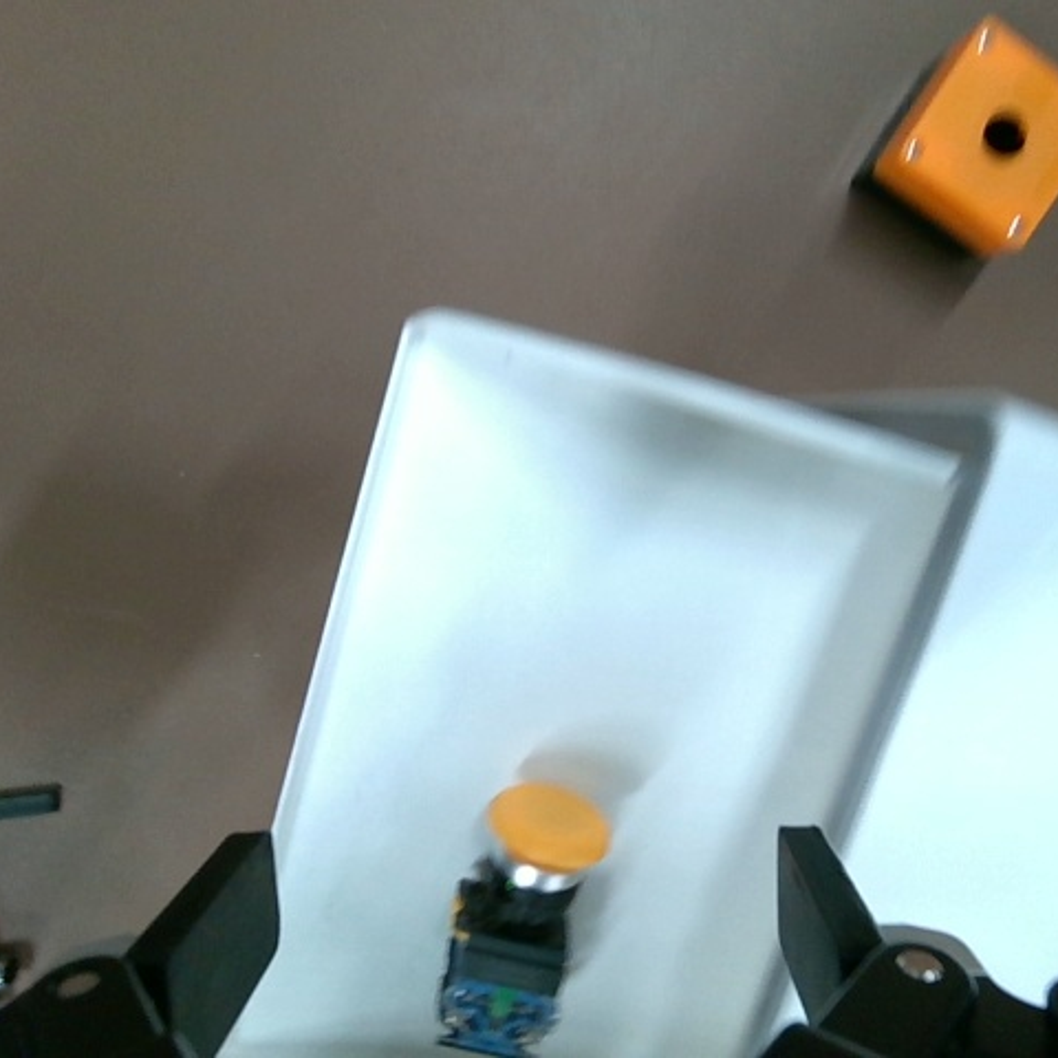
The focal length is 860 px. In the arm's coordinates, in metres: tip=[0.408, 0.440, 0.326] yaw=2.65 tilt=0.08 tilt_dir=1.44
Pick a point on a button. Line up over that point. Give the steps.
Button: pixel (534, 871)
Spot straight below the gripper: (535, 653)
Gap right in the image ≈ 0.000 m
Gap up in the image ≈ -0.057 m
Image right, in the arm's axes = (cos(yaw), sin(yaw)) = (cos(2.65), sin(2.65)) = (-0.882, 0.472)
Image up, in the arm's axes = (-sin(yaw), cos(yaw)) = (-0.472, -0.882)
Move = gap right × image right + gap up × image up = 0.000 × (-0.882, 0.472) + (-0.057) × (-0.472, -0.882) = (0.027, 0.050) m
Goal = tip + move = (0.408, 0.440) + (0.027, 0.050) = (0.435, 0.490) m
Length of the move = √(0.027² + 0.050²) = 0.057 m
Lined up before the move (within 0.02 m)? 0.057 ≥ 0.02, so no
